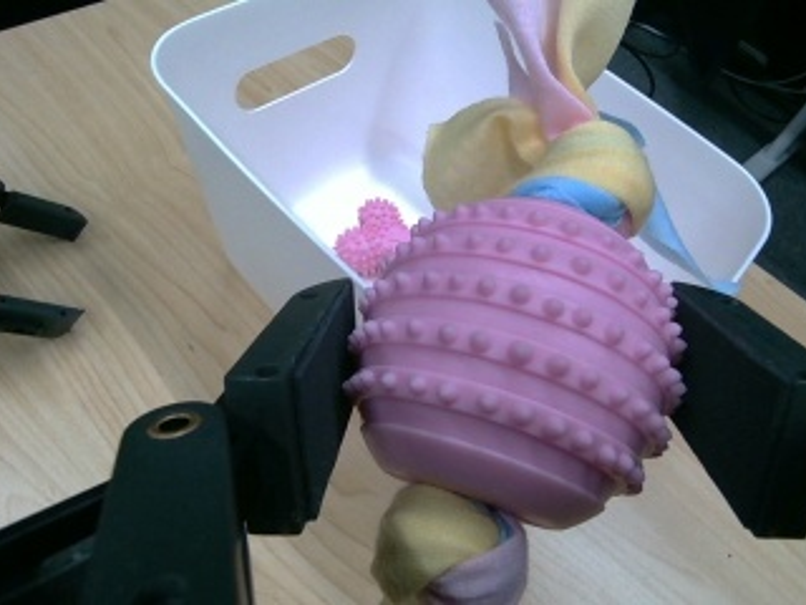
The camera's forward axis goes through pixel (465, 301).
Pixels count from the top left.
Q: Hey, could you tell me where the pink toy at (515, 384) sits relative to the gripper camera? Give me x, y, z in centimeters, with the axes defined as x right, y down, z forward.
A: [0.7, 1.1, 7.6]
